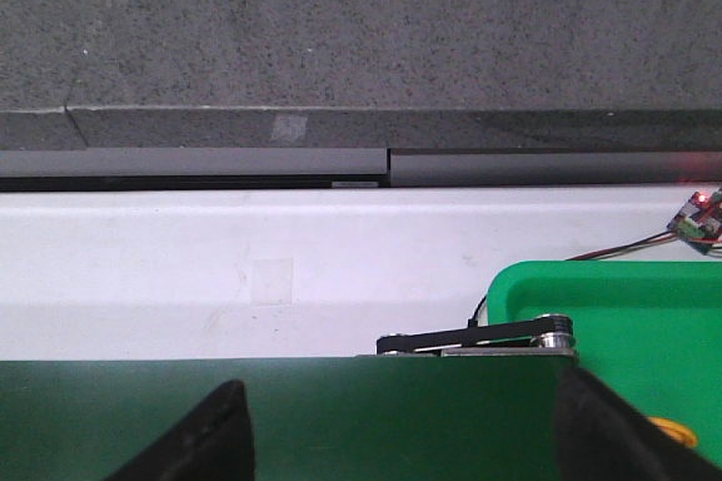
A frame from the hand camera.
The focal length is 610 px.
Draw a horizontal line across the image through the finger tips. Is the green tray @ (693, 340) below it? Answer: no
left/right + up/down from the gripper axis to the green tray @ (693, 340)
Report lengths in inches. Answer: 7.9 inches right and 5.3 inches down
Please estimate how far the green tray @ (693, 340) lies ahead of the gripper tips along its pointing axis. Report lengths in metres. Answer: 0.284 metres
